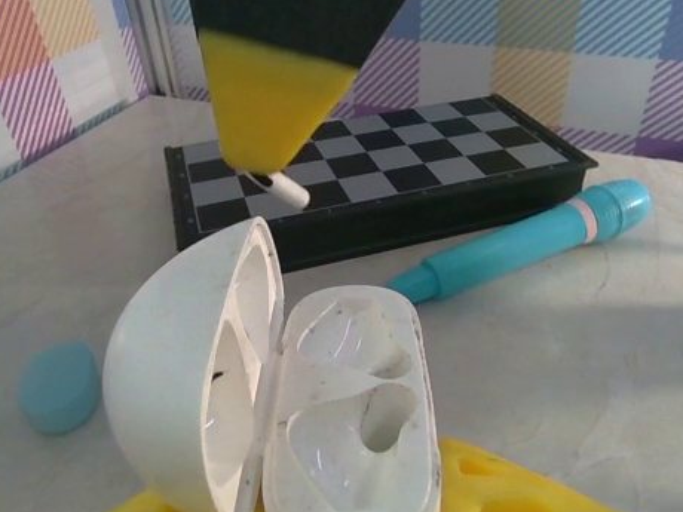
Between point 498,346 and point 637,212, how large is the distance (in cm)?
17.7

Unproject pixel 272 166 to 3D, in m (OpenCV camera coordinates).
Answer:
(-0.017, -0.022, 0.148)

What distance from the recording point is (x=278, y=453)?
0.218 ft

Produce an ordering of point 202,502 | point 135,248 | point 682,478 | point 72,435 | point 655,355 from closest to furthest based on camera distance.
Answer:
point 202,502, point 682,478, point 72,435, point 655,355, point 135,248

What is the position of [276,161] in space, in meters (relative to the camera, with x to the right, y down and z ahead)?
(-0.016, -0.024, 0.147)

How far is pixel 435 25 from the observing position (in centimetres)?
68.3

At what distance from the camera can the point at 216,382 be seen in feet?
0.228

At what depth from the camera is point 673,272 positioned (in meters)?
0.440

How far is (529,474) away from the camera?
7.4 cm

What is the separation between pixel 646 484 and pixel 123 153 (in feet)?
1.921

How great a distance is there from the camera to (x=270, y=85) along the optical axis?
128 mm

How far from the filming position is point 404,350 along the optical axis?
0.265ft

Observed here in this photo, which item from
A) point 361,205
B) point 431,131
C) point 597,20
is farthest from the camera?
point 597,20

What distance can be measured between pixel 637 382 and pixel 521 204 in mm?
190

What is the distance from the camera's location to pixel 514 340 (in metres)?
0.388

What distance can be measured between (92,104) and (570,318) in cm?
64.7

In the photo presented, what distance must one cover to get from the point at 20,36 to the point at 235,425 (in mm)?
722

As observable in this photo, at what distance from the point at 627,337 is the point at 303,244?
0.790 feet

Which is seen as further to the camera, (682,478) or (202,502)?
(682,478)

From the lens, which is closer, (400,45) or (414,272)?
(414,272)

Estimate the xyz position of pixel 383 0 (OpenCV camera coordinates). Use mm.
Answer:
(9, -54, 122)

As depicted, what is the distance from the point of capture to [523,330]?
1.299 ft

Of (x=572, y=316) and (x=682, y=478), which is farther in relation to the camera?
(x=572, y=316)
